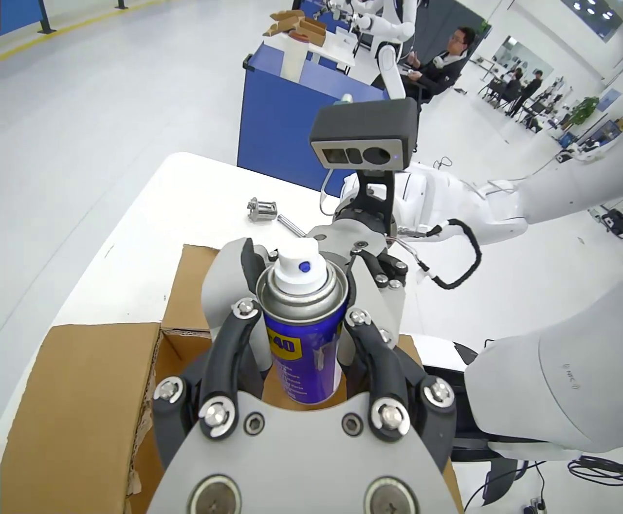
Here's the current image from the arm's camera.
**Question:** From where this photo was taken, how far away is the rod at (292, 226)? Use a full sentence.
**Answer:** The rod at (292, 226) appears at a camera distance of 0.60 metres.

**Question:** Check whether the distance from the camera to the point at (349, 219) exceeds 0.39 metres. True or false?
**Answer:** False.

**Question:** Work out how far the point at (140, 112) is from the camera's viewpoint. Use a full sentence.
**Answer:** From the lens, the point at (140, 112) is about 1.68 metres away.

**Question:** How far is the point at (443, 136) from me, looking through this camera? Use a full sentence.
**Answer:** Measured from the camera, the point at (443, 136) is 3.21 metres away.

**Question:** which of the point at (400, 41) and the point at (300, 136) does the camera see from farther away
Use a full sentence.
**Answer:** Checking the point at (400, 41) against the point at (300, 136), the farther from the camera turns out to be the point at (400, 41).

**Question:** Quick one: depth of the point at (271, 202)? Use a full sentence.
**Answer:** In this image, the depth of the point at (271, 202) is roughly 0.58 metres.

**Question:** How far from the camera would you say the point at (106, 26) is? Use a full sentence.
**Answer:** The point at (106, 26) has a depth from the camera of 2.27 metres.

